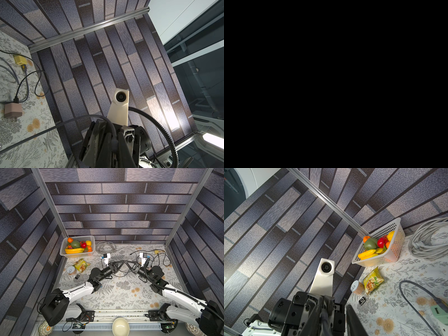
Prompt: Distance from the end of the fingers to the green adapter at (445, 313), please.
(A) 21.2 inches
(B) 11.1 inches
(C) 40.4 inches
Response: B

